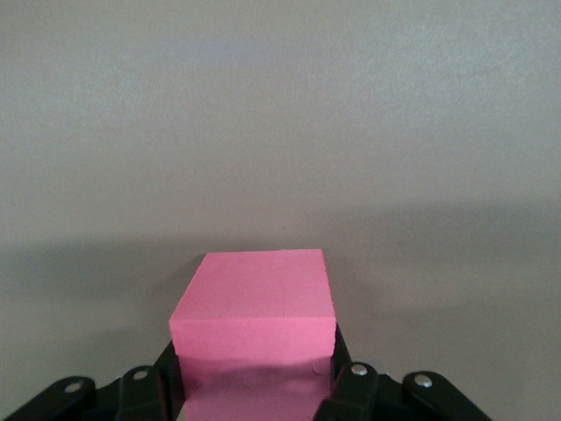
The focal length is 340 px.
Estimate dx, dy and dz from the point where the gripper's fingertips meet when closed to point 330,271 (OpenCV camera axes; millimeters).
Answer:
(36, -28, 18)

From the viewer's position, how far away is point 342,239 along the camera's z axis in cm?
17.8

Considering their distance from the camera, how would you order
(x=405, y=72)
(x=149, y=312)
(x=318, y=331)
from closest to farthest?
(x=318, y=331) < (x=405, y=72) < (x=149, y=312)

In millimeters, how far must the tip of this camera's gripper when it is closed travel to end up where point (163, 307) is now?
61

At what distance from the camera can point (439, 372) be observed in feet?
0.619

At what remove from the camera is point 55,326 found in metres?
0.192

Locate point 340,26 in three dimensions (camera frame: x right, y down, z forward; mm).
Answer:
(28, -90, 164)

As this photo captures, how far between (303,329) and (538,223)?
0.143 meters

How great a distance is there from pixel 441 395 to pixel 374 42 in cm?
15.0

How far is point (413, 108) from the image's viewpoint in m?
0.168

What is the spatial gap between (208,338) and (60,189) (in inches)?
4.89

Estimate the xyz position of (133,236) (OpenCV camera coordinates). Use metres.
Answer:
(-0.080, 0.013, 0.182)

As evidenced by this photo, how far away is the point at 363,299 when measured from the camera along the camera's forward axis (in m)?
0.183

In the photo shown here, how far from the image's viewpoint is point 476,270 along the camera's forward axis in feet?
0.585

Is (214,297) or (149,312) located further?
(149,312)

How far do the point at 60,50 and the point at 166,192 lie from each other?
0.087 m

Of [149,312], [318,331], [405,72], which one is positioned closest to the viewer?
[318,331]

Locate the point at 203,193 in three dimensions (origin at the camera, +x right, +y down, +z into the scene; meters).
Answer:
(-0.041, -0.010, 0.177)

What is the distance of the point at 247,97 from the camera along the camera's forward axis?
16.9 centimetres

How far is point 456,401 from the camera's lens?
0.313 feet

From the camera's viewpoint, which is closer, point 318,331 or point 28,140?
point 318,331

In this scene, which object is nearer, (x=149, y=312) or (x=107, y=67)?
(x=107, y=67)

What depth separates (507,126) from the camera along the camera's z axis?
168mm

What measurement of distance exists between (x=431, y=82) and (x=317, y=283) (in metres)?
0.114

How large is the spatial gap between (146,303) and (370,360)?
0.422ft

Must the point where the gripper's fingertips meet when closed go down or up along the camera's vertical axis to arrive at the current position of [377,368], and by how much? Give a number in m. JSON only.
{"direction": "down", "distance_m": 0.028}

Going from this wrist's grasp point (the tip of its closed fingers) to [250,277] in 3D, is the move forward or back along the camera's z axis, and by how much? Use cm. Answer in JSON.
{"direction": "back", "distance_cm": 1.8}
